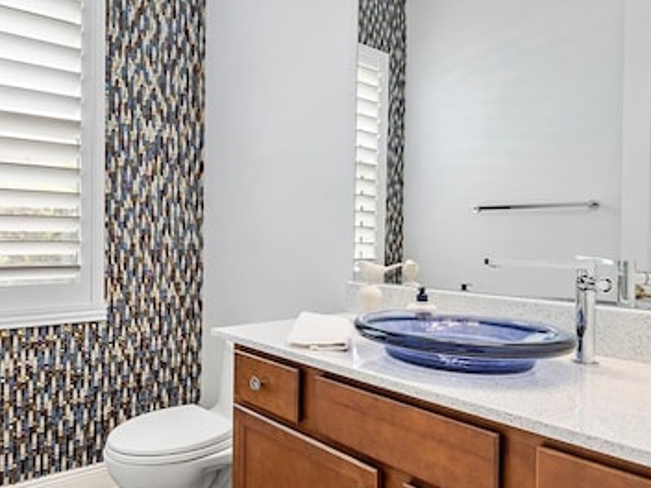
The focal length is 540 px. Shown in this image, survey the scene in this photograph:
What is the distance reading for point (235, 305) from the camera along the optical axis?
8.33 feet

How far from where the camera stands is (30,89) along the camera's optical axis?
2.10 metres

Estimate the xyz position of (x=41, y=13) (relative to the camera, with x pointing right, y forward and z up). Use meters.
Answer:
(-1.21, 2.12, 0.98)

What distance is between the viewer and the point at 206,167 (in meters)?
2.72

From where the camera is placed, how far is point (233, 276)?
2551 millimetres

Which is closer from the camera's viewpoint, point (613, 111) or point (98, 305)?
point (613, 111)

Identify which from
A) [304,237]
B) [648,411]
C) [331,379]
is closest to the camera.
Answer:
[648,411]

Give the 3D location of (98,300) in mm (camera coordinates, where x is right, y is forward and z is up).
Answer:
(-1037, 2325, -259)

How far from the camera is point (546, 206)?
1.57 meters

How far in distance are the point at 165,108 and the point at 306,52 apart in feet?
2.63

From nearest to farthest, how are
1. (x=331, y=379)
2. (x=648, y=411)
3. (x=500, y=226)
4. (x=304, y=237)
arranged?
1. (x=648, y=411)
2. (x=331, y=379)
3. (x=500, y=226)
4. (x=304, y=237)

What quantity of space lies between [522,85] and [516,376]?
2.75 feet

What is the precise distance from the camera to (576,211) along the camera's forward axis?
1.51 m

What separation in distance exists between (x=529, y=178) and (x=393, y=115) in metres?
0.52

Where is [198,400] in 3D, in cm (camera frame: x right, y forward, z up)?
(-66, 272, -81)

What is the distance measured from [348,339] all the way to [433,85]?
0.89 m

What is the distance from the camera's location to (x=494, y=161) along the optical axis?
1.69 meters

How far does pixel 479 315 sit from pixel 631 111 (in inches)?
25.0

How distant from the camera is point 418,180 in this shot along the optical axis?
1.86 meters

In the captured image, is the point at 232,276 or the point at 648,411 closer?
the point at 648,411

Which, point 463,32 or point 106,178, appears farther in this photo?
point 106,178

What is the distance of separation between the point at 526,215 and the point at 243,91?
4.68ft

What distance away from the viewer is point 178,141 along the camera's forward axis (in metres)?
2.62
